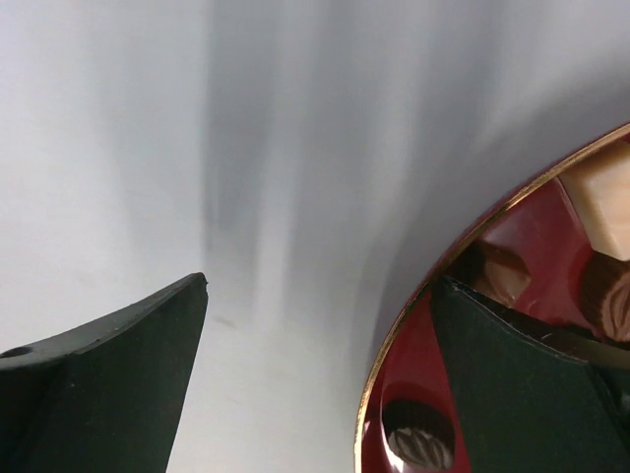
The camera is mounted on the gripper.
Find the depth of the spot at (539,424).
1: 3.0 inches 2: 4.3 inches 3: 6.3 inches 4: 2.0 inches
1
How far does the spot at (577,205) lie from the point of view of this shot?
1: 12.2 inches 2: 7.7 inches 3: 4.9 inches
3
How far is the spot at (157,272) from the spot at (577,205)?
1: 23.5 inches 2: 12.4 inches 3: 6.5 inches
3
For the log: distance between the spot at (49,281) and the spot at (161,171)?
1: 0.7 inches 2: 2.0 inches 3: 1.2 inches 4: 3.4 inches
4
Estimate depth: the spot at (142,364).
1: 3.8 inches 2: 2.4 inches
1
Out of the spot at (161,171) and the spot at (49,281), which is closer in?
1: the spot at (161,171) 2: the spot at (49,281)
1
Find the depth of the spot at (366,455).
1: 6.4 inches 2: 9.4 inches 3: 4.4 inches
1
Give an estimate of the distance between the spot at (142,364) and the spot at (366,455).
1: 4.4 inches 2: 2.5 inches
1
